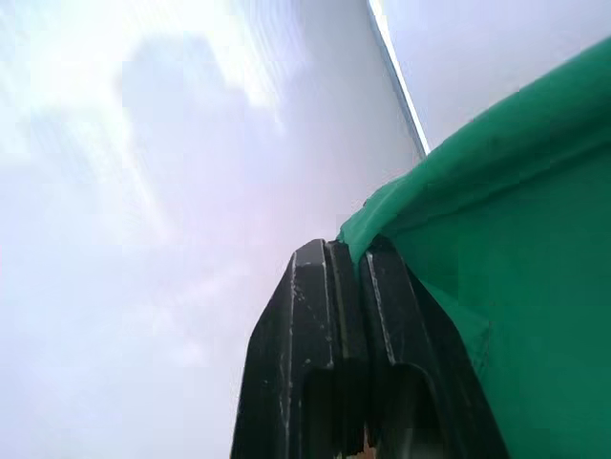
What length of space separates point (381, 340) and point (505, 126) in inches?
1.87

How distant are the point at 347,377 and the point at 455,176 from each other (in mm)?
47

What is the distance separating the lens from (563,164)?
0.274 ft

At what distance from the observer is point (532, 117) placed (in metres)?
0.07

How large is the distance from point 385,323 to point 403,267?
0.049ft

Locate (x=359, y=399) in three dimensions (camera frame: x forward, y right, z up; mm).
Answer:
(62, 9, -28)

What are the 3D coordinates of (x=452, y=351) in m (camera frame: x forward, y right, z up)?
(0.060, 0.024, -0.020)

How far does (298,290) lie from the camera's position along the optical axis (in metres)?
0.07

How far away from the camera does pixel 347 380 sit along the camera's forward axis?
0.197ft

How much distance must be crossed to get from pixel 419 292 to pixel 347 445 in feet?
0.10

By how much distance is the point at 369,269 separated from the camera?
0.237ft

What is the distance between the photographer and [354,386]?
6.1 cm

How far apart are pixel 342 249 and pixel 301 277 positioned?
14mm

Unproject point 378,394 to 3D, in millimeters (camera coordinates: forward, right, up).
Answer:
(60, 12, -27)

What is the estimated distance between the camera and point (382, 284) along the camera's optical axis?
2.70 inches

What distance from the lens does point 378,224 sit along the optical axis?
0.08 meters

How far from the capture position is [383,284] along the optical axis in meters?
0.07

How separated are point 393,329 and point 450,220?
46mm
